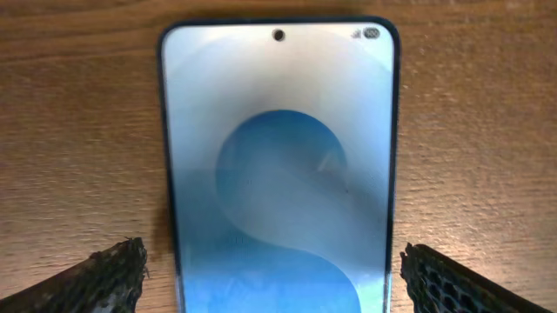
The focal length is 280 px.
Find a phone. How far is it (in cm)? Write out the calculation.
Position in the image: (279, 86)
Edges: (167, 164), (394, 164)
Size in pixels = 394 - 167 = 227 px
Physical size ~ 7.8 cm
Depth = focal length * physical size / size in pixels = 280 * 7.8 / 227 = 9.6 cm
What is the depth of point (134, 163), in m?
0.100
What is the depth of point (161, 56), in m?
0.090
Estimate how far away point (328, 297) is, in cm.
10.3
